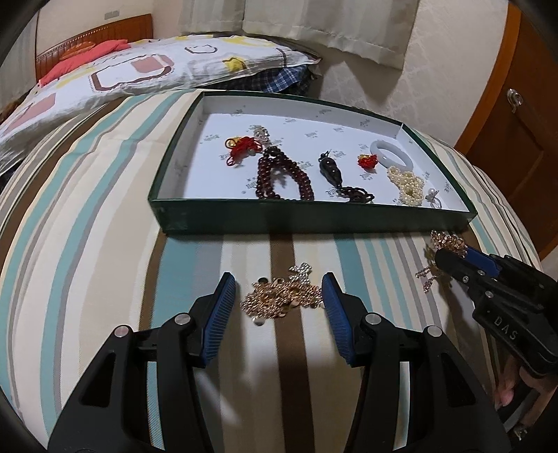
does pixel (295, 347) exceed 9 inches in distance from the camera no
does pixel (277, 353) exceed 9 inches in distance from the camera no
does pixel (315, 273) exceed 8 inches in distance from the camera no
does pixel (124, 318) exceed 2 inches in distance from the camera yes
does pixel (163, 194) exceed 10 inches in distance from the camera no
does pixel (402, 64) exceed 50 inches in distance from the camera no
